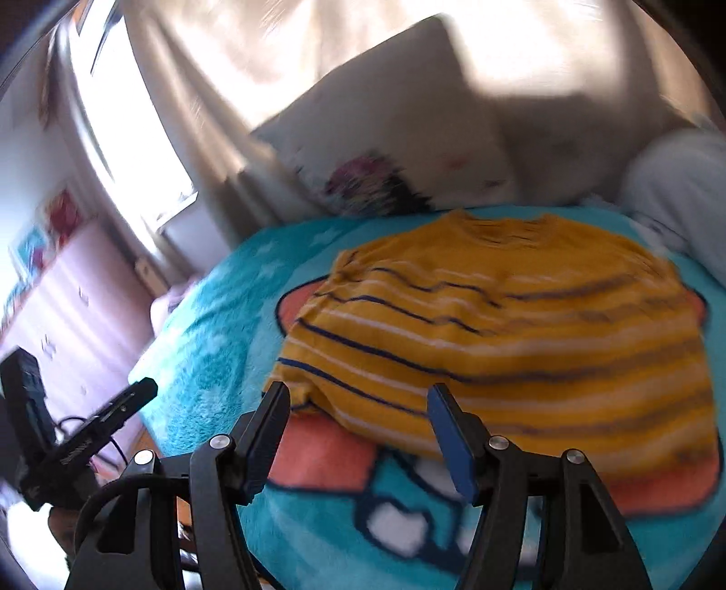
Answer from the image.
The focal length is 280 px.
Which is more close to camera, the surface at (262,351) or the surface at (316,235)? surface at (262,351)
What's the range from the camera to the surface at (370,513), in millimeters? Roughly is fine. Leave out the unit. 149
The surface at (312,149) is how far from the camera, in millimeters? Roughly is fine. Leave out the unit. 346
How far off is the surface at (439,302) from whoever took this picture, in millimeters? Roughly is fine. Leave out the unit. 217
Please report the distance between the lens and the surface at (537,248). (in millimeters) Roughly is fine. Leave out the unit. 239
How far back from the lens is the surface at (492,115), in millimeters? Roughly is fine. Leave out the unit. 294
